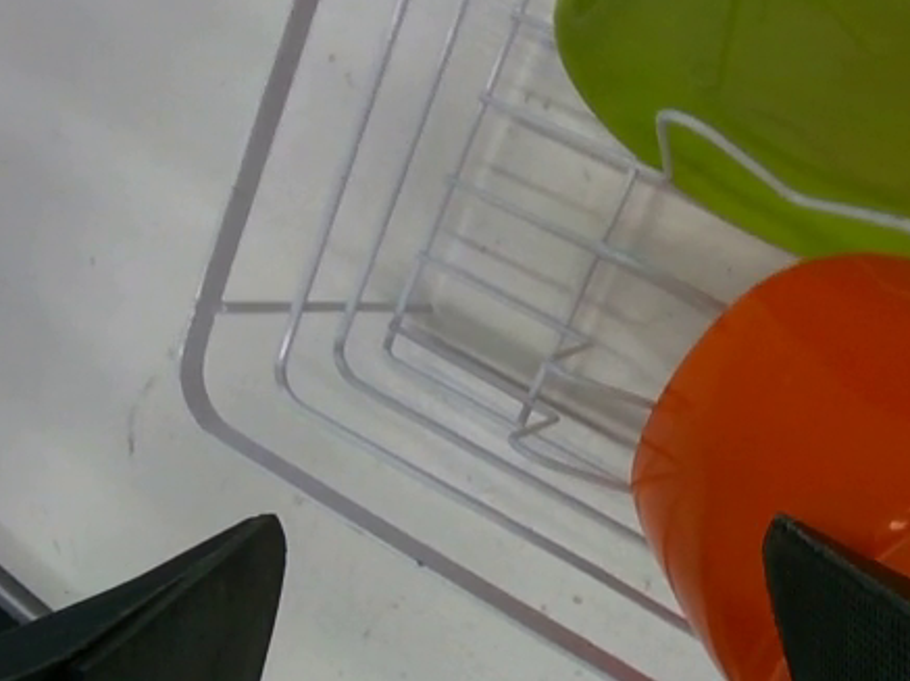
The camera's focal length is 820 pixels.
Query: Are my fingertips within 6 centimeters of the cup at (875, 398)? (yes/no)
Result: no
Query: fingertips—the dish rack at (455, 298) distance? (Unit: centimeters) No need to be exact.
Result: My estimate: 19 centimeters.
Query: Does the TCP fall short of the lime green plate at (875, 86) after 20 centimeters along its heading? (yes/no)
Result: no
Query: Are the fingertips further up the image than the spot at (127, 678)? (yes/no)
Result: Yes.
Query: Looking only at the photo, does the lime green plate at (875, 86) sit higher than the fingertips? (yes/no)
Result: Yes.
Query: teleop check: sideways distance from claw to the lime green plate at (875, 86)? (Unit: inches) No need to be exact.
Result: It comes to 3 inches to the right.
